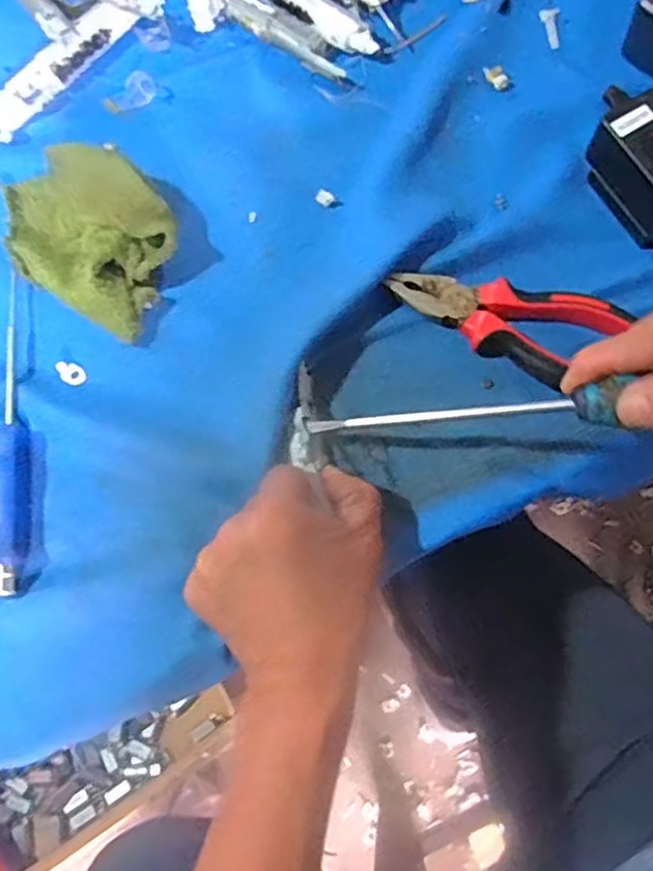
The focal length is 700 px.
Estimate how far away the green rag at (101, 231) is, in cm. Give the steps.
Edge pixels: (4, 190), (158, 293)
Real span ≈ 11.0 cm
Span in pixels = √((158 − 4)² + (293 − 190)²) = 185 px
Depth = focal length × real span ÷ span in pixels = 700 × 11.0 ÷ 185 = 41.6 cm
